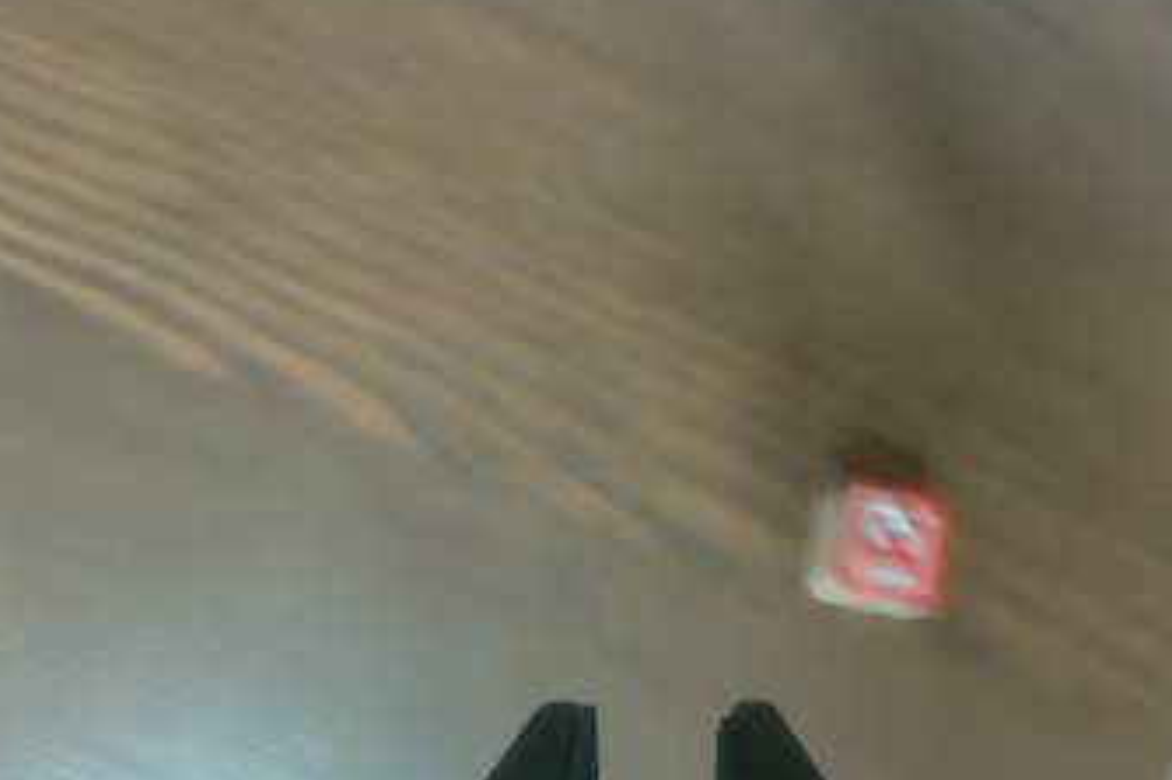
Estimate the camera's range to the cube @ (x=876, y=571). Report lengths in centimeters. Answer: about 31.4 cm
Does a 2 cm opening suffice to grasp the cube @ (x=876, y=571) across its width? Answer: no
